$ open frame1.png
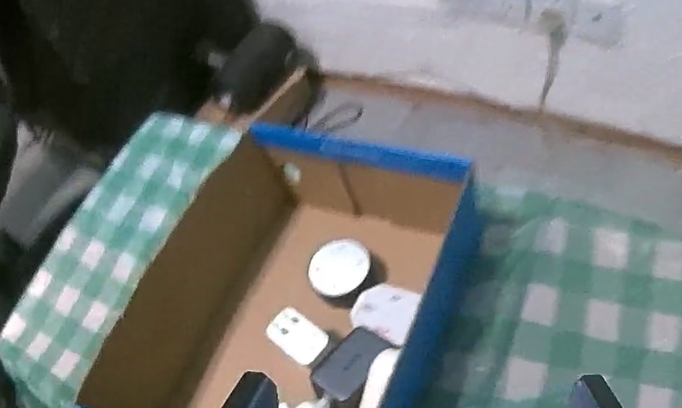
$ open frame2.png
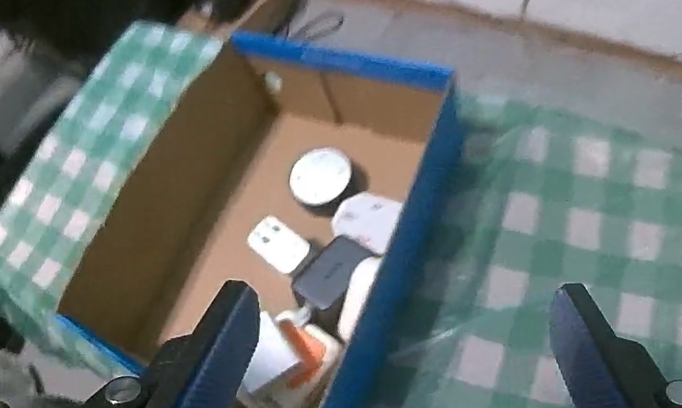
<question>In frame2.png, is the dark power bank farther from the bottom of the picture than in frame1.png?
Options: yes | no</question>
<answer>yes</answer>
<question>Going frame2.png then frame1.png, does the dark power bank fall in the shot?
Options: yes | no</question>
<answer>yes</answer>
